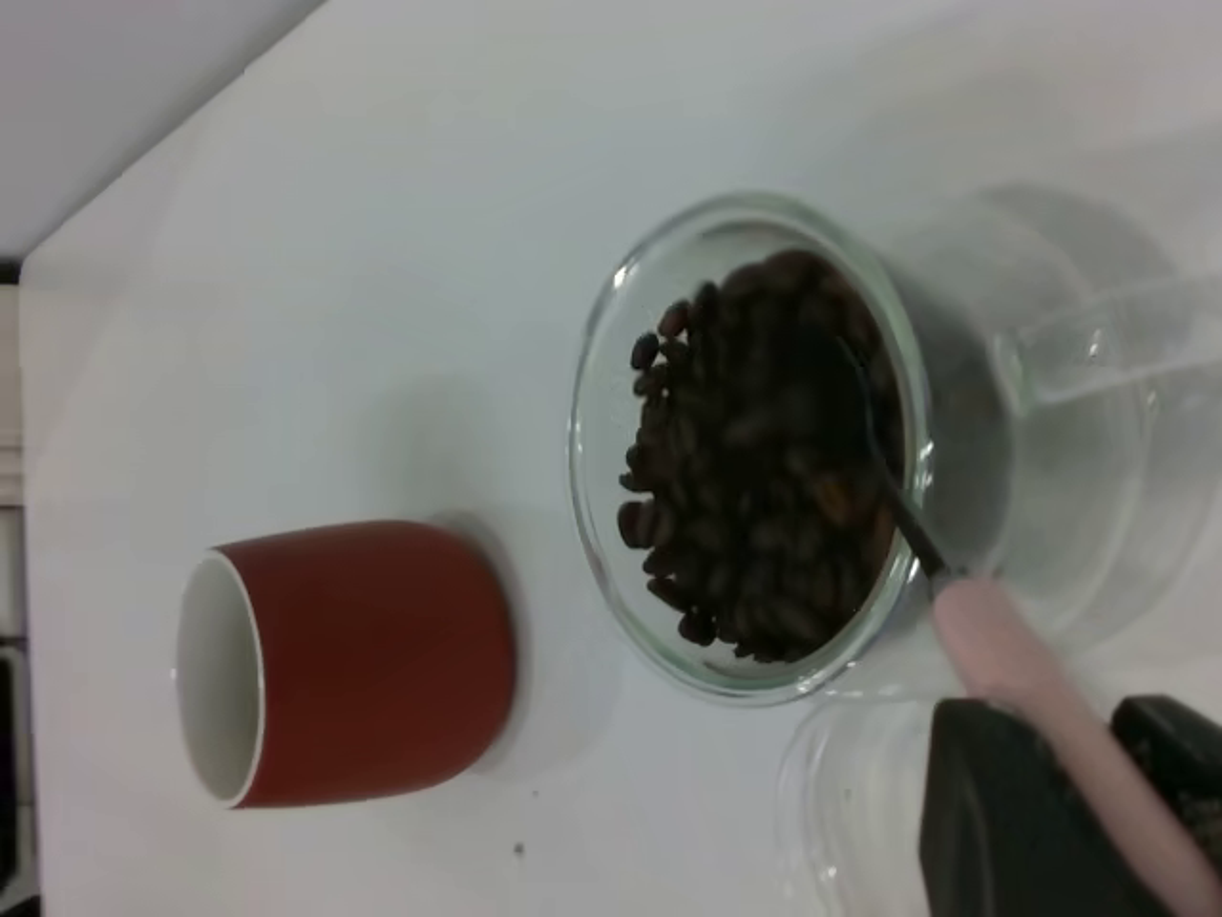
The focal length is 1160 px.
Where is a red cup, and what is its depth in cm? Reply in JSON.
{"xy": [346, 667], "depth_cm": 34.4}
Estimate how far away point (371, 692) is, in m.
0.349
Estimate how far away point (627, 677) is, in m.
0.343
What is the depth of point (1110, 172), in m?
0.227
